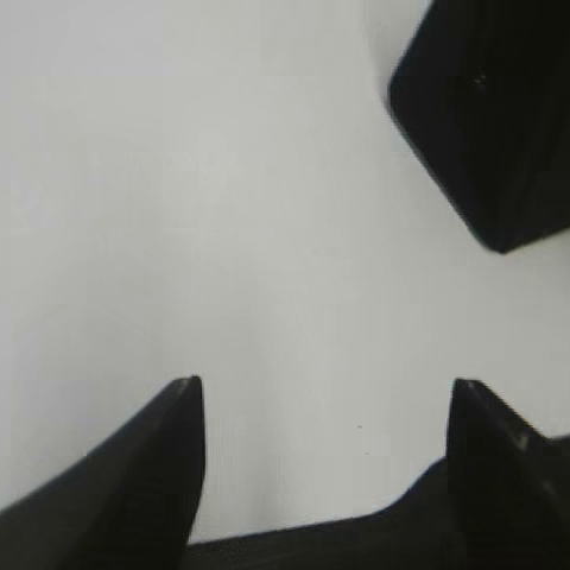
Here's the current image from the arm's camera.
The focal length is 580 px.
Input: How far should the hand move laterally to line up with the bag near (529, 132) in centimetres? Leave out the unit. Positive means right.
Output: 11.1
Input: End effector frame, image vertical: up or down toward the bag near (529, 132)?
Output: up
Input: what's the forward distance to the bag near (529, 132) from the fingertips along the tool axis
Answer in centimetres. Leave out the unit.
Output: 22.0
